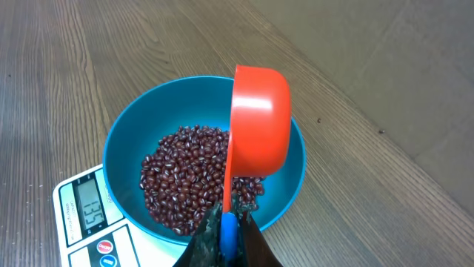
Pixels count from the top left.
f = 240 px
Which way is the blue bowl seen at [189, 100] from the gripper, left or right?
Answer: left
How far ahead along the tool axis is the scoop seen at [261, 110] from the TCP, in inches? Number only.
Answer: 1.1
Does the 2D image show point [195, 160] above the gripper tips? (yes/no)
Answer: Yes.
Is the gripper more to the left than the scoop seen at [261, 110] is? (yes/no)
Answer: Yes.
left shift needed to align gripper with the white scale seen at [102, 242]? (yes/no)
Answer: Yes.
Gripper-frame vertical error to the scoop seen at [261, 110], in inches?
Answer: up: 1.4
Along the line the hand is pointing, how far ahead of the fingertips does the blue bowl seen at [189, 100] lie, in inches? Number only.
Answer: 7.2
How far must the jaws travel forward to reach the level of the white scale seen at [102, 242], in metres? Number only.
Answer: 0.089
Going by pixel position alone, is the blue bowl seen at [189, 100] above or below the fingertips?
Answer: Above.
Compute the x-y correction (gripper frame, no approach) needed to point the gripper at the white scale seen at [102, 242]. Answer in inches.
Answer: left: 4.9, down: 4.6
